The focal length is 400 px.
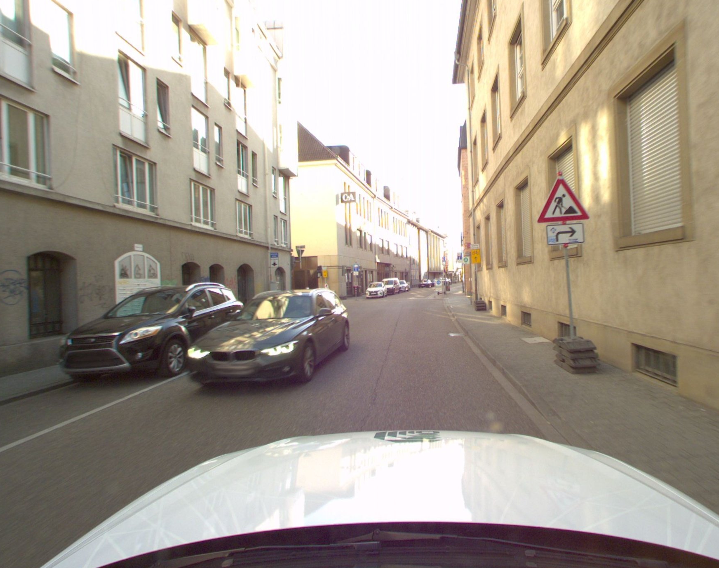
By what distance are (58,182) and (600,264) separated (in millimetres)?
11017

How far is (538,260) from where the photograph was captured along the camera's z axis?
30.5 ft

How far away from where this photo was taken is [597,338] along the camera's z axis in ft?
20.7

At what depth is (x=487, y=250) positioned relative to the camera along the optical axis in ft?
55.5

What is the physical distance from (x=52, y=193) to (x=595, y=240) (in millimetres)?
10674

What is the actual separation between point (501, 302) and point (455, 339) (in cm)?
431

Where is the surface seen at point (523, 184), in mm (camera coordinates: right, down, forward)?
(4584, -2727, 10641)

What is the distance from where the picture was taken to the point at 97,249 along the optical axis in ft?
33.8

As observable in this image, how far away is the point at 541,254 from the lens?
9.07 m

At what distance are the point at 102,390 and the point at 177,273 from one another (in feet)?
22.5

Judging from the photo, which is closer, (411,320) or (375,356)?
(375,356)

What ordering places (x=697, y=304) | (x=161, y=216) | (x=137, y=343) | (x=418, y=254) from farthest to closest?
(x=418, y=254) → (x=161, y=216) → (x=137, y=343) → (x=697, y=304)

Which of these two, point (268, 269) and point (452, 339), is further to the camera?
point (268, 269)

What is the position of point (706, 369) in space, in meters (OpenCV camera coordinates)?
(3.62, 0.89, 3.82)

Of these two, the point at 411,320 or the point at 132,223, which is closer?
the point at 132,223

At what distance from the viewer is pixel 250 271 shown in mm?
19237

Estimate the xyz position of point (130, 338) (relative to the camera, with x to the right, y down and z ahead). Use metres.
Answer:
(-3.82, 0.91, 7.25)

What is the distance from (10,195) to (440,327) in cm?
1091

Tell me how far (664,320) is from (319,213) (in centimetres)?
3317

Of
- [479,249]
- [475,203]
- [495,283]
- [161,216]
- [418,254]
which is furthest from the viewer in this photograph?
[418,254]

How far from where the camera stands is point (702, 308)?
3875 mm

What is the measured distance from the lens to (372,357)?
8.25 meters

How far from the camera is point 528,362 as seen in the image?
21.5 ft
